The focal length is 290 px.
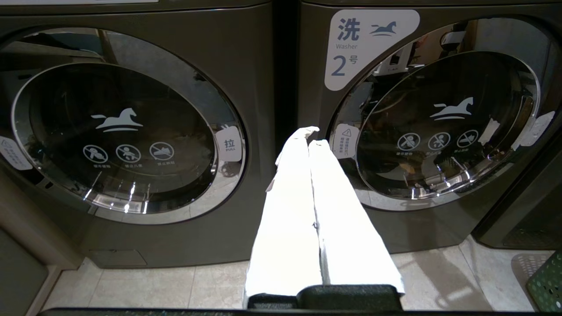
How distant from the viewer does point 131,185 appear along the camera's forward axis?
29.76 inches

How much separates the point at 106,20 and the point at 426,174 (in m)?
0.809

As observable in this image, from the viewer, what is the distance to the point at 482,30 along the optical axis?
19.71 inches

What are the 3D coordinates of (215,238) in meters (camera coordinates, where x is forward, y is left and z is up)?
(0.967, 0.201, -0.259)

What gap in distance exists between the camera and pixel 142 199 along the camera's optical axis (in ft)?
2.607

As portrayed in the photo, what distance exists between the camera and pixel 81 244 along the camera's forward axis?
974 millimetres

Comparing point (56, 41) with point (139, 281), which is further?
point (139, 281)

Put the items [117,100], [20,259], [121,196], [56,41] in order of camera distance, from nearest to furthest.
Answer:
1. [56,41]
2. [117,100]
3. [121,196]
4. [20,259]

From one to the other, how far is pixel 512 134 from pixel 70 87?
3.287 ft

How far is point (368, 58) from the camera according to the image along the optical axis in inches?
20.86

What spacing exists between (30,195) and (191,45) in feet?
2.210

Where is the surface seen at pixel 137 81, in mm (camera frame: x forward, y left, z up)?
(557, 267, 153)

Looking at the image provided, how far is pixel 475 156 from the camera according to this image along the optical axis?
750mm

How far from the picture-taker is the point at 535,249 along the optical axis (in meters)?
1.064

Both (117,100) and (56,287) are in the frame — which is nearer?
(117,100)

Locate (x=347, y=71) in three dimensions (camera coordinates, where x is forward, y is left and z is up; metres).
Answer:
(0.550, -0.138, 0.173)

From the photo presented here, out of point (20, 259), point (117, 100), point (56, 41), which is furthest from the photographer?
point (20, 259)

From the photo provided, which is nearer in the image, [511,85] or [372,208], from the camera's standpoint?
[511,85]

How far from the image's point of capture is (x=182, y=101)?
594 millimetres

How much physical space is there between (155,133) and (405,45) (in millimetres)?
544

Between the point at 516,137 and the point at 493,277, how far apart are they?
1.981ft

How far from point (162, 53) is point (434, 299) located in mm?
1098

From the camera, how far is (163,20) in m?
0.467
